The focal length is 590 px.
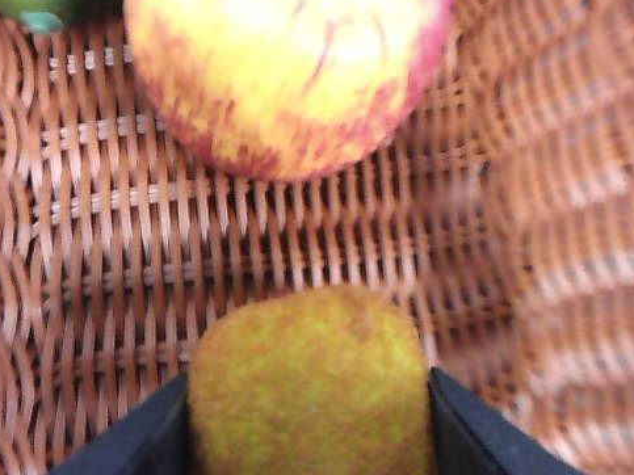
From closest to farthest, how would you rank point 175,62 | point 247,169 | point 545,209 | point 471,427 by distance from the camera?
point 471,427
point 175,62
point 247,169
point 545,209

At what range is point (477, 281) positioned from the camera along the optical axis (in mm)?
170

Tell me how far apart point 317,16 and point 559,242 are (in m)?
0.087

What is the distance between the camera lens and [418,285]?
0.551ft

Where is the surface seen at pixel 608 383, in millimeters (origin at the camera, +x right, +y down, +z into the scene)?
(69, 35, 142)

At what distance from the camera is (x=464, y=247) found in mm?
174

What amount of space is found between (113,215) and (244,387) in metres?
0.082

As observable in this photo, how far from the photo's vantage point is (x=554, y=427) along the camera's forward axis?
15.6 centimetres

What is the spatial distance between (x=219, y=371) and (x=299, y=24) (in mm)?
64

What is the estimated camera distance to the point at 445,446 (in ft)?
0.342

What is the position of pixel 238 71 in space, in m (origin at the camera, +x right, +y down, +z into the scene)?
(-0.015, -0.031, 0.112)

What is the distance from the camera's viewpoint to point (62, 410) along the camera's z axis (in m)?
0.152

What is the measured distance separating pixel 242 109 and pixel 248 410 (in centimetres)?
5.7

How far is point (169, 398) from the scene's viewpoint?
10.8cm

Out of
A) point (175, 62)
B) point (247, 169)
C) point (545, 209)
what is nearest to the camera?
point (175, 62)

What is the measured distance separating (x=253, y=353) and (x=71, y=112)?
10.3 centimetres

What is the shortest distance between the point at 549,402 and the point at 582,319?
2.5cm

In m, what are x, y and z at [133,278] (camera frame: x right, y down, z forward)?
(-0.049, 0.011, 0.160)

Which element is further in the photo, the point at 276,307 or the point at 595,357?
the point at 595,357

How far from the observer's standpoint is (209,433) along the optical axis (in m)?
0.101

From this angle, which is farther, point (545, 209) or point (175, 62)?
point (545, 209)

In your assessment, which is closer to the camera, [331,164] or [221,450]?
[221,450]

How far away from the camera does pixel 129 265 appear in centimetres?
16.3
